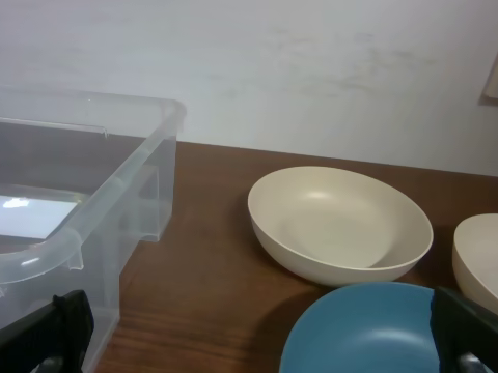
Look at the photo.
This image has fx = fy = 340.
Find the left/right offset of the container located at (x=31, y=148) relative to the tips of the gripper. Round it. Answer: 28cm left.
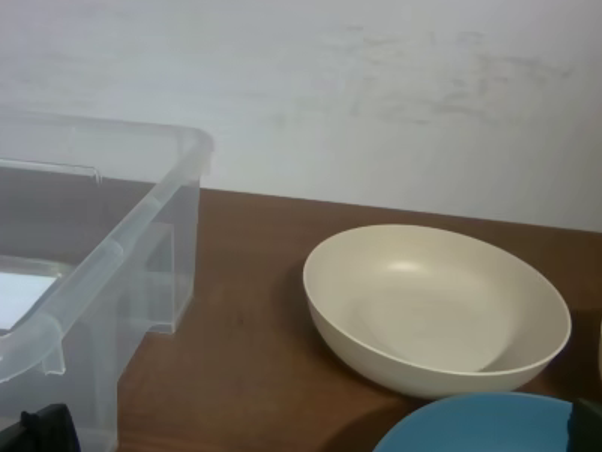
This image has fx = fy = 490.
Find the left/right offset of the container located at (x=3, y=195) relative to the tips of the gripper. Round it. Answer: 26cm left.
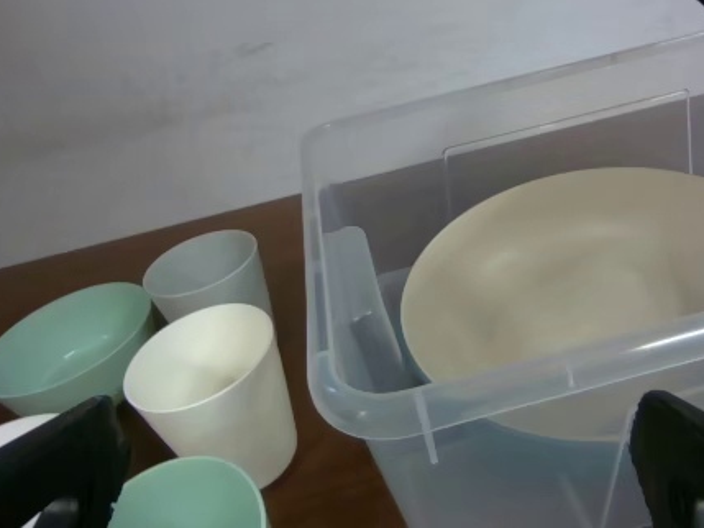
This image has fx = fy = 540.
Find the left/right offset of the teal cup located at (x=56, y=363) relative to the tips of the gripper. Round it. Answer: 26cm left.
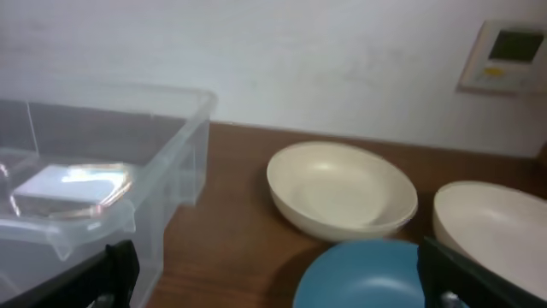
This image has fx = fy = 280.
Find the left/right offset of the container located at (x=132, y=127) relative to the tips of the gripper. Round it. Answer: 21cm left.
